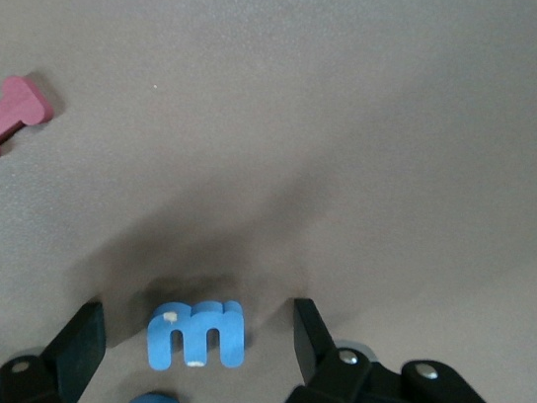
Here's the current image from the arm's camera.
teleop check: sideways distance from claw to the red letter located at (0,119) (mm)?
left by 63 mm

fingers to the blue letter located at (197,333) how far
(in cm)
2.0 cm

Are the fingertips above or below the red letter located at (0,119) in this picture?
below

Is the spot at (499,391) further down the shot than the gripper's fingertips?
yes

